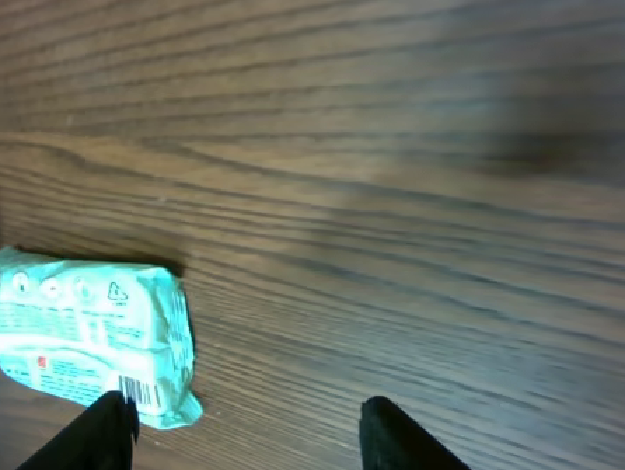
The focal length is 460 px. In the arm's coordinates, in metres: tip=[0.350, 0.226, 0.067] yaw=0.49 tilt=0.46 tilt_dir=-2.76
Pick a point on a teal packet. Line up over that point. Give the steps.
Teal packet: at (87, 337)
Going straight down, the gripper lands at: (355, 280)
Gap right in the image ~ -0.119 m
Gap up in the image ~ -0.049 m
Image right, in the arm's axes = (cos(yaw), sin(yaw)) = (cos(0.49), sin(0.49)) = (0.882, 0.471)
Image up, in the arm's axes = (-sin(yaw), cos(yaw)) = (-0.471, 0.882)
Move = gap right * image right + gap up * image up = -0.119 * (0.882, 0.471) + (-0.049) * (-0.471, 0.882) = (-0.082, -0.099) m
Goal = tip + move = (0.350, 0.226) + (-0.082, -0.099) = (0.268, 0.127) m
Length of the move = sqrt((-0.082)**2 + (-0.099)**2) = 0.129 m
Lined up to begin with (within 0.02 m)? 0.129 >= 0.02, so no
